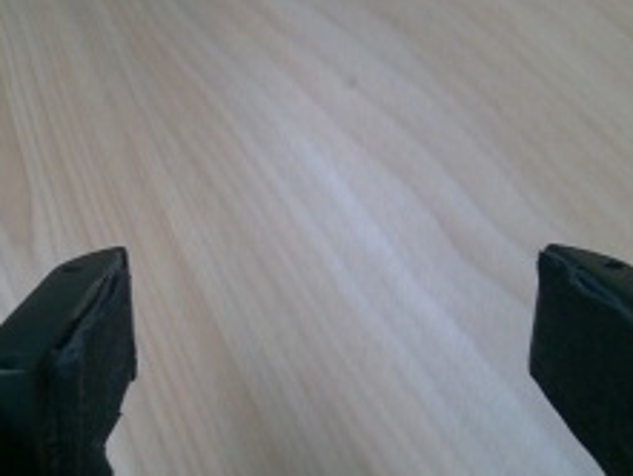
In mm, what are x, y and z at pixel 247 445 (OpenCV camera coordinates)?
(-16, 49, 146)

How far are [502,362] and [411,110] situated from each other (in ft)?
0.28

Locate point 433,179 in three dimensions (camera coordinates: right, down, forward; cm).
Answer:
(3.5, -1.8, 18.9)

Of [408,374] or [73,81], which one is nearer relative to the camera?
[408,374]

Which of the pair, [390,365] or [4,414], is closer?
[4,414]

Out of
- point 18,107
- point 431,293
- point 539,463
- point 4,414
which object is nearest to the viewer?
point 4,414

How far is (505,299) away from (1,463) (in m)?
0.14

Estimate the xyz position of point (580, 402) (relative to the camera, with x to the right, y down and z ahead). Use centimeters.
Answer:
(3.6, 2.2, 8.6)

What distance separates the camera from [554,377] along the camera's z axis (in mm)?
92

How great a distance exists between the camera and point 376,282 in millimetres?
170

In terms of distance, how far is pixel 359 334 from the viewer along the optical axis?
0.16m

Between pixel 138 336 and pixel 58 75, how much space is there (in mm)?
100

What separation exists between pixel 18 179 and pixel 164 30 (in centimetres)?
7.4

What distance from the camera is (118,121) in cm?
19.4

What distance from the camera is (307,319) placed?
0.536 ft

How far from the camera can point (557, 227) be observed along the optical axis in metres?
0.18

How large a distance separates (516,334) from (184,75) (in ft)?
0.43

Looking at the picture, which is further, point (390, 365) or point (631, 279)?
point (390, 365)

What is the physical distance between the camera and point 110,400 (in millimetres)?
82

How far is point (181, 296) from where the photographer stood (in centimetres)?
16.5

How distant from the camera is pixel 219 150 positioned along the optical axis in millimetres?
190

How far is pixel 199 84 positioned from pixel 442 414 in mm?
127

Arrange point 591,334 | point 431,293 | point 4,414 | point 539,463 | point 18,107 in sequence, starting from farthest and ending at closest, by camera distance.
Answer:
point 18,107
point 431,293
point 539,463
point 591,334
point 4,414
